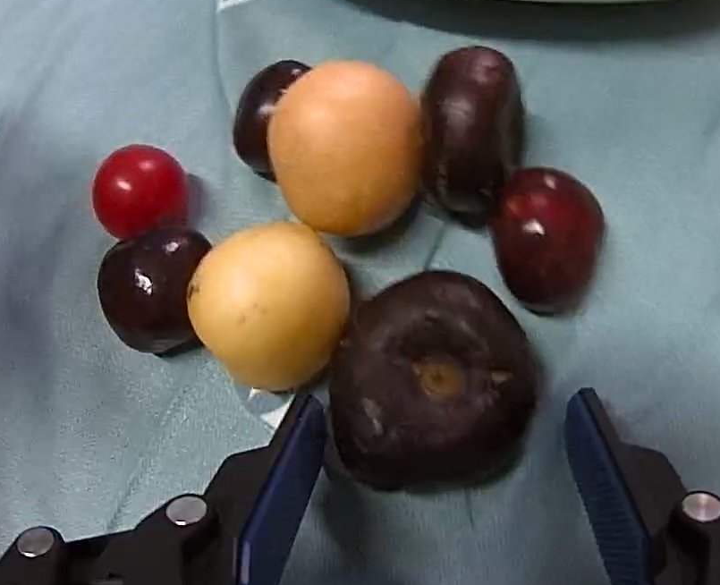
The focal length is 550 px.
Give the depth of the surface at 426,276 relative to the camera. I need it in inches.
4.6 in.
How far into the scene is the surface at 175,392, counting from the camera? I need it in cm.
14.3 cm.
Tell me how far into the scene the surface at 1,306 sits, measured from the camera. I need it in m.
0.171 m.
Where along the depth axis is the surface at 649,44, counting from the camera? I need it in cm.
14.6 cm.
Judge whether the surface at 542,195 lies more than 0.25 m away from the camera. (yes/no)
No.
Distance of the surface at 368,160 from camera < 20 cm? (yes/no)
Yes.
